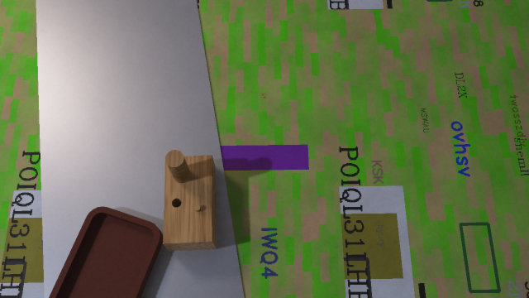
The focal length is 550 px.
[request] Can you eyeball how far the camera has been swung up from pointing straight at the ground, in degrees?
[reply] 22°
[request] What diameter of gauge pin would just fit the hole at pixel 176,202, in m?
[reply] 0.010 meters
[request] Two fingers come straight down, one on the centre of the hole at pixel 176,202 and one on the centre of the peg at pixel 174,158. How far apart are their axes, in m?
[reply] 0.032 meters
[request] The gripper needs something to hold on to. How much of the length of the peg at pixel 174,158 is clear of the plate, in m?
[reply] 0.051 meters
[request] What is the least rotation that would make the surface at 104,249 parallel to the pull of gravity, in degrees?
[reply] 90°
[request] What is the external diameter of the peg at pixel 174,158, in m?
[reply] 0.019 meters
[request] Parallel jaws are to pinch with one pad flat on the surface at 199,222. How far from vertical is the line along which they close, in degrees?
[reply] 0°
